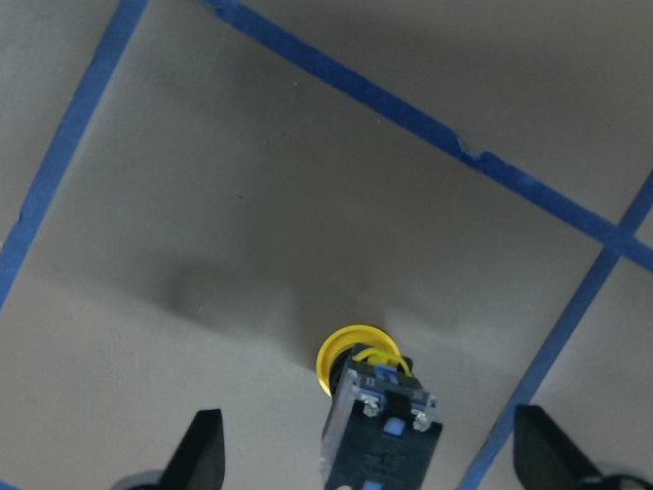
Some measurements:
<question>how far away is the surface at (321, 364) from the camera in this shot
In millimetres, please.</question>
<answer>217 millimetres</answer>
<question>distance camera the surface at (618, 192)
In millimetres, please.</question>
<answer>216 millimetres</answer>
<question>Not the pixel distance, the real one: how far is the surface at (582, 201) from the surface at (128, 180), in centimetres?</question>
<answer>20.0 centimetres</answer>
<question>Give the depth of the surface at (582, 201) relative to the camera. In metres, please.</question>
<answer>0.215 metres</answer>
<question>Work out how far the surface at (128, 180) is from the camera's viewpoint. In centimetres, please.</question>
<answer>20.2 centimetres</answer>
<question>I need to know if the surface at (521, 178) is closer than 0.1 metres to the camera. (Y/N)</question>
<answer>N</answer>
